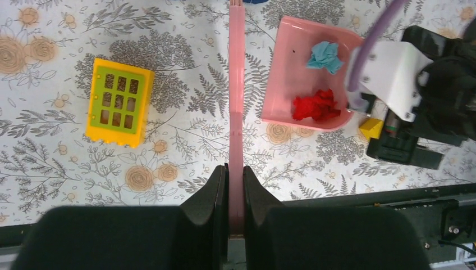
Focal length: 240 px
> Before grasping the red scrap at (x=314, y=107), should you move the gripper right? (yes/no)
Yes
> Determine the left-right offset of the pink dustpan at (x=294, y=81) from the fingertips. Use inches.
Probably 3.3 in to the right.
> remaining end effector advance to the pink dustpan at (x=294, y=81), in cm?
20.5 cm forward.
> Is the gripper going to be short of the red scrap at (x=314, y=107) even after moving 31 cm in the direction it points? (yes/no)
No
